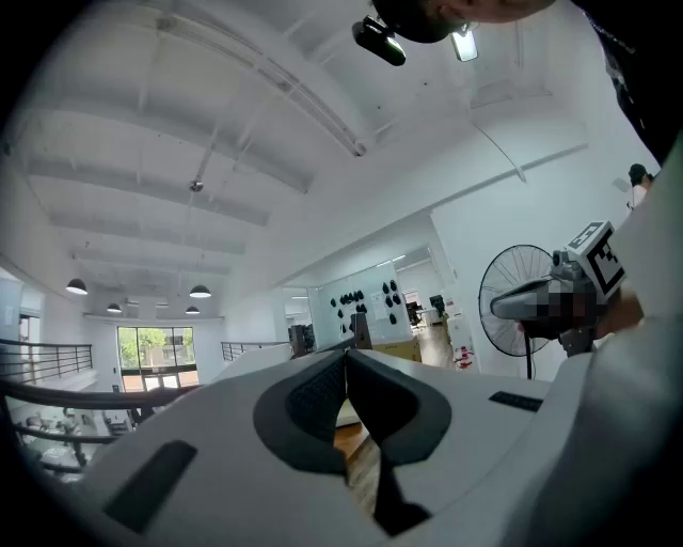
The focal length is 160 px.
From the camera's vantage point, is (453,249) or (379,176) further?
(379,176)

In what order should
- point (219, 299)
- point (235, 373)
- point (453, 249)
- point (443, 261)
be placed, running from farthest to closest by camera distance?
point (219, 299) → point (443, 261) → point (235, 373) → point (453, 249)

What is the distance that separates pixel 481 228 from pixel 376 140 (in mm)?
1737

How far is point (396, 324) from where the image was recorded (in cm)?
342.7

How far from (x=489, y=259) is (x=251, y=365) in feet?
10.537

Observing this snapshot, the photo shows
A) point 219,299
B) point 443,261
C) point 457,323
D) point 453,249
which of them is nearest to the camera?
point 453,249

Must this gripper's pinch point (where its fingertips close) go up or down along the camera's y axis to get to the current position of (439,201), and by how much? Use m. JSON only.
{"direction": "up", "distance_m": 0.767}

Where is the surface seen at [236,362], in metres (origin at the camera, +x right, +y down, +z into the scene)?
(-1.466, 1.247, 1.820)

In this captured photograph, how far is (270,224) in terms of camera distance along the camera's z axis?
11.011 ft

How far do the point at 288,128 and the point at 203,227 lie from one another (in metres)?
2.846

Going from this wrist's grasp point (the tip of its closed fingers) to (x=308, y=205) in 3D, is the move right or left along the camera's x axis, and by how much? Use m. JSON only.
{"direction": "left", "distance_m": 0.581}

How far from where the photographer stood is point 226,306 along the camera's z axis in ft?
15.738

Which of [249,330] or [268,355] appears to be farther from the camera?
[249,330]

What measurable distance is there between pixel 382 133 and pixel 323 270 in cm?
378.9

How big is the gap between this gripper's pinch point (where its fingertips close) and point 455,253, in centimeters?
178.8

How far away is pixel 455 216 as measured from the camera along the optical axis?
4.753 feet

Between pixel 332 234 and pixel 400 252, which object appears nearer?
pixel 332 234

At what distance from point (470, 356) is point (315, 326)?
146.39 inches

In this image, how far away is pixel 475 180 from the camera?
117.6 cm

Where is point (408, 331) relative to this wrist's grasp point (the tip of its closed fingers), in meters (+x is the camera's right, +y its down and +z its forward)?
(1.420, 1.242, 3.155)

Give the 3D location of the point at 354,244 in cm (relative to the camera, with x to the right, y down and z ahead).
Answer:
(15.6, -36.4, 204.4)

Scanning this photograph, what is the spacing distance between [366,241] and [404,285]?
5285 millimetres

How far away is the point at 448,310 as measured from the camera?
2.190 m

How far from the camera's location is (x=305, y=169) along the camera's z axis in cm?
241.3

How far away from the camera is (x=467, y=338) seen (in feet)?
6.264

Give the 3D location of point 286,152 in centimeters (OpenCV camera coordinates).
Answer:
(-84.3, -180.7, 202.3)

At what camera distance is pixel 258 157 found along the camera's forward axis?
194.7cm
